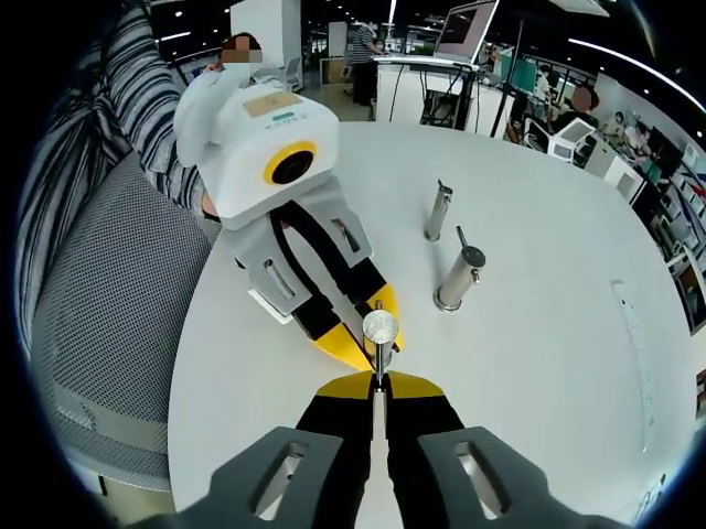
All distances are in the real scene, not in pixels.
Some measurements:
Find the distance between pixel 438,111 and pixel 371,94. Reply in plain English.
It comes to 1.343 m.
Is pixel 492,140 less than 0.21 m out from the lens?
No
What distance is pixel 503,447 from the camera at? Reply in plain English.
It's about 0.043 m away.
